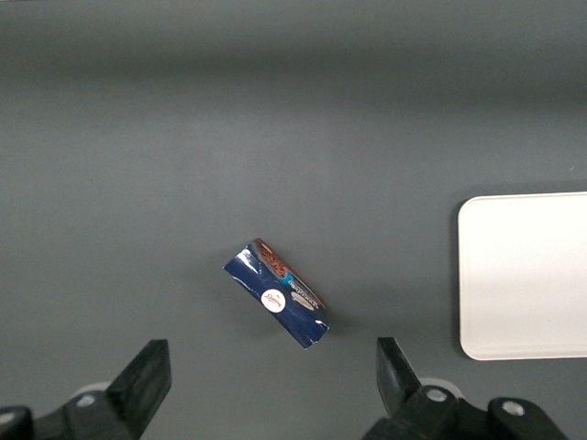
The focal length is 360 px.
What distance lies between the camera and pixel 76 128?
0.220 meters

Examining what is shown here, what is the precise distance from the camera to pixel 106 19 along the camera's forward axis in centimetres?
21.0

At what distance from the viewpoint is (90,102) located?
8.56 inches

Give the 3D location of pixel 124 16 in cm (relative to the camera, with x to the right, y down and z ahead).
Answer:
(-10.3, -12.4, 21.1)

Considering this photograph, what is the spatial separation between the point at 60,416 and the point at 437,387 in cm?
10.9

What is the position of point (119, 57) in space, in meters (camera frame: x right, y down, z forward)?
(-0.107, -0.102, 0.214)

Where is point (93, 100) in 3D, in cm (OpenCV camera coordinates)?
(-12.5, -7.7, 21.7)

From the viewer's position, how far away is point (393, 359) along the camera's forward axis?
126mm

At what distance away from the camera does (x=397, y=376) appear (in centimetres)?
11.6

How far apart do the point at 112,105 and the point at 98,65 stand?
0.078ft

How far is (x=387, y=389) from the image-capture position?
5.08 inches

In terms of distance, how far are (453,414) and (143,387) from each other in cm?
10.0

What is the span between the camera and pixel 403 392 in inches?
4.41

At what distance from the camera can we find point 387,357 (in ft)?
0.421

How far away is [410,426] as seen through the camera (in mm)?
84
